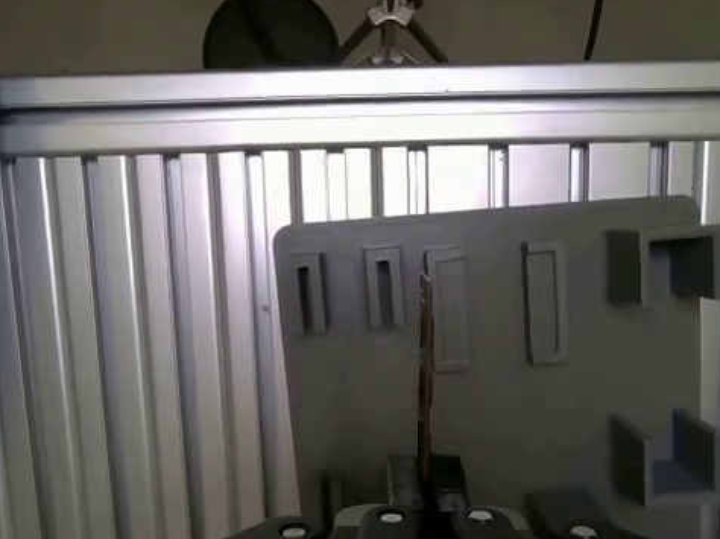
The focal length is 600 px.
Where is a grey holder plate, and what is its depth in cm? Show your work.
Pixel: (565, 304)
Opposite edges: (287, 375), (697, 375)
Apparent size = 697 − 287 = 410 px
True size ≈ 20.6 cm
Depth = focal length × true size / apparent size = 600 × 20.6 / 410 = 30.1 cm
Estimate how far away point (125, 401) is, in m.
0.306
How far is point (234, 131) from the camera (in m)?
0.288
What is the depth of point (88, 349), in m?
0.302
